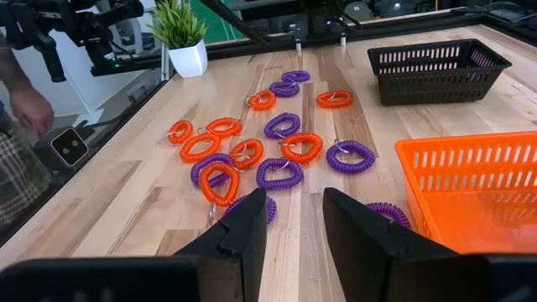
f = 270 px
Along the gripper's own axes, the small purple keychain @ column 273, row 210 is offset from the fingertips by 1.1 centimeters to the left, 9.0 centimeters down and 12.9 centimeters forward.
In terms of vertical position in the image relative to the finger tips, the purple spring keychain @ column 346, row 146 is further up.
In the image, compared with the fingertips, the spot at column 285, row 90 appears higher.
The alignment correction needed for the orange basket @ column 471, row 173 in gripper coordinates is 16.3 centimeters to the right and 4.6 centimeters down.
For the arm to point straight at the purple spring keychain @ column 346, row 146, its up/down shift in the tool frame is 5.3 centimeters down.
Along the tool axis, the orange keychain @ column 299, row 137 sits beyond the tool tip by 23.9 centimeters.
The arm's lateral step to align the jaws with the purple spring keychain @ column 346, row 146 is 7.6 centimeters to the right.
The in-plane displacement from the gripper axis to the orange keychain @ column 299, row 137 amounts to 2.2 centimeters to the right and 5.1 centimeters down.
